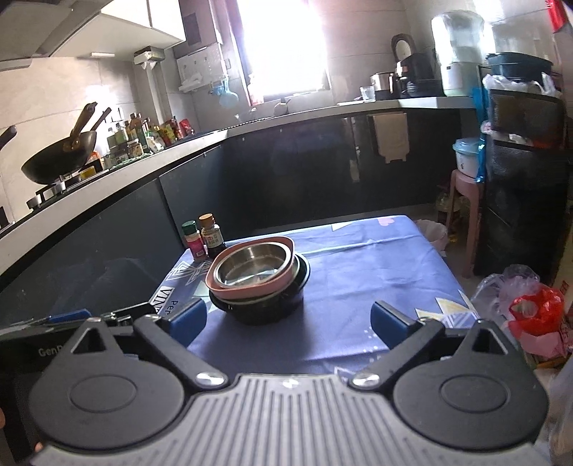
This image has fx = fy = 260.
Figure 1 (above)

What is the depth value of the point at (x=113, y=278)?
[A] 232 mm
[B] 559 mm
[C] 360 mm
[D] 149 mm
B
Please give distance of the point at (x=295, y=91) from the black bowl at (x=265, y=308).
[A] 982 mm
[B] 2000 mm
B
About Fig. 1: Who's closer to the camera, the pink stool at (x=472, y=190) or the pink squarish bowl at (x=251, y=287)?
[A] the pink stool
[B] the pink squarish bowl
B
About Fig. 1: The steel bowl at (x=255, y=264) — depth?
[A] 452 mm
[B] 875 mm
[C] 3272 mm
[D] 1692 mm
A
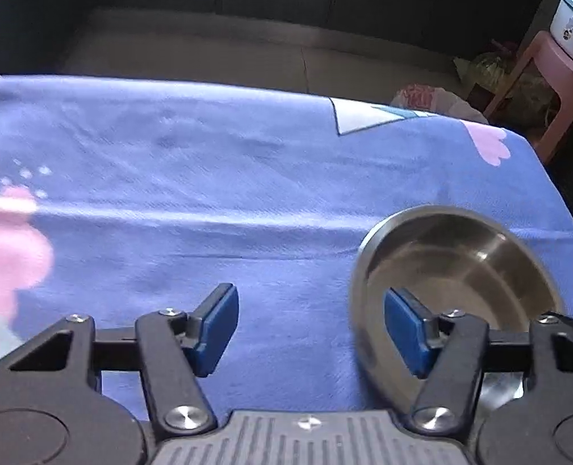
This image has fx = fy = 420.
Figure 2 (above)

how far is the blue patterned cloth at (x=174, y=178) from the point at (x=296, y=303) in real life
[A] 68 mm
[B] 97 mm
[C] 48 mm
B
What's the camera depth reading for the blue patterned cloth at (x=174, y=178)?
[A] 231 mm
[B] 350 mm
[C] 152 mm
A
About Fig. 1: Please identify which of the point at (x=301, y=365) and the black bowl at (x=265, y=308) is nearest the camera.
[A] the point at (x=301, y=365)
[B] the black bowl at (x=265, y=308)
A
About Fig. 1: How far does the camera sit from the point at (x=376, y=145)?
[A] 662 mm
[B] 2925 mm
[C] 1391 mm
C
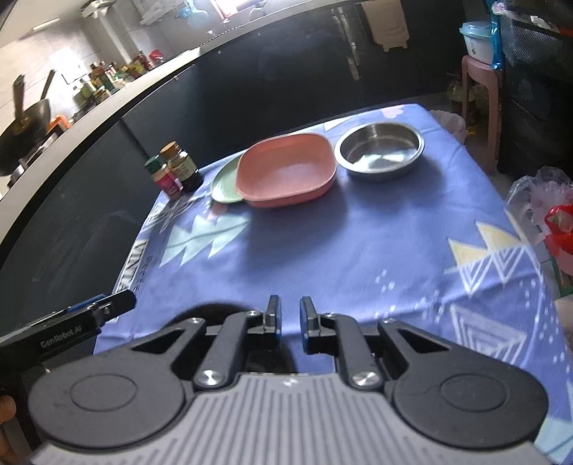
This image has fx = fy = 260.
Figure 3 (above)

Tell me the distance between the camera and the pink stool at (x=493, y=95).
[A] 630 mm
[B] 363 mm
A
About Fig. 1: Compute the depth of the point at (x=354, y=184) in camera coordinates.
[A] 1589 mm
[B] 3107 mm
A
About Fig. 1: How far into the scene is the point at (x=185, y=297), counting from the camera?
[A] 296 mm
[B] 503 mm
B
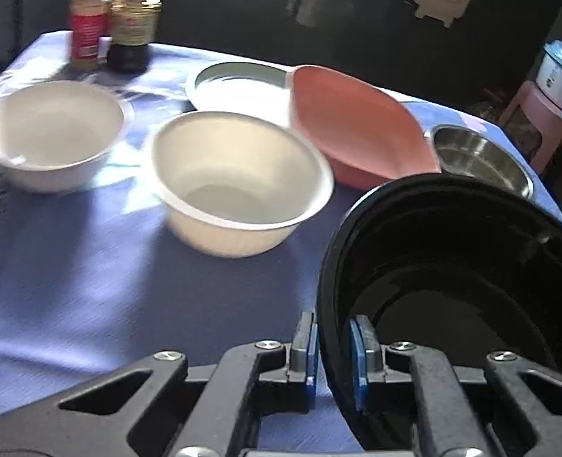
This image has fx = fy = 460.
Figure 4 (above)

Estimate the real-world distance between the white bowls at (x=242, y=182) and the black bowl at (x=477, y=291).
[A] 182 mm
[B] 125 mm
A
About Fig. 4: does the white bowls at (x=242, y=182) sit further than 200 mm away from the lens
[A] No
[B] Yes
B
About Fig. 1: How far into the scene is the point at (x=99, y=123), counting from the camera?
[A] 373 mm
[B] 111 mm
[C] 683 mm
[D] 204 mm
C
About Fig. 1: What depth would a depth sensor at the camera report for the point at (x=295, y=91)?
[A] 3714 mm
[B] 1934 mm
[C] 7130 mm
B
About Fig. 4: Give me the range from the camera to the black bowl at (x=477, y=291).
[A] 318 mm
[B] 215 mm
B
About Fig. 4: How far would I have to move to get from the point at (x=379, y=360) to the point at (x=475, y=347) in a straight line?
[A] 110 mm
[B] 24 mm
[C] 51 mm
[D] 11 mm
A
